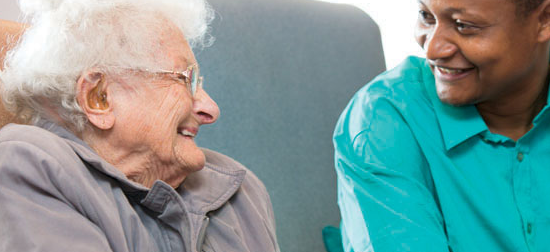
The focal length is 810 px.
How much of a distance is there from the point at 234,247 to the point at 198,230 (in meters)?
0.08

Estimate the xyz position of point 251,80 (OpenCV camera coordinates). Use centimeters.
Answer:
(-5, -10, 182)

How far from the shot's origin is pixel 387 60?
284 cm

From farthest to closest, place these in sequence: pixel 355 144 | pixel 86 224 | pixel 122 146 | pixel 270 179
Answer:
pixel 270 179
pixel 355 144
pixel 122 146
pixel 86 224

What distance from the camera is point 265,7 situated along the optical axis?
6.21 feet

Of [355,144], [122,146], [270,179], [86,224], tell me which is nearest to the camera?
[86,224]

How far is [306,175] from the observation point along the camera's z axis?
1.84m

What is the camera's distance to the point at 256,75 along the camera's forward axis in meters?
1.83

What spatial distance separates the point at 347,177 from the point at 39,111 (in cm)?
55

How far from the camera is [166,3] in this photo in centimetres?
133

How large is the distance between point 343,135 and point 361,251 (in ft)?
0.81

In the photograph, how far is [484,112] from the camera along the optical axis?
157cm

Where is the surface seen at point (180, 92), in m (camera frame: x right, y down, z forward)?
(-0.15, -0.05, 1.28)

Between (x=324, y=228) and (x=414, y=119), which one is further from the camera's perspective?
(x=324, y=228)

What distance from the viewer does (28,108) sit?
1299 mm

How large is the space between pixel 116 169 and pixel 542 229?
2.66 ft

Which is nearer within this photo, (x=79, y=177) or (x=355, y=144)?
(x=79, y=177)

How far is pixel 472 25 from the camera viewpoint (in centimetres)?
144

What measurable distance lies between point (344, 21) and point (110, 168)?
99 cm

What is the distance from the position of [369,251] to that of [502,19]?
0.48 metres

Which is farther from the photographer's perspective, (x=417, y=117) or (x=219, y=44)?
(x=219, y=44)

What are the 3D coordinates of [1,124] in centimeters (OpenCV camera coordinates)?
(-45, 0, 136)

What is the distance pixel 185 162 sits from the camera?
4.18 feet
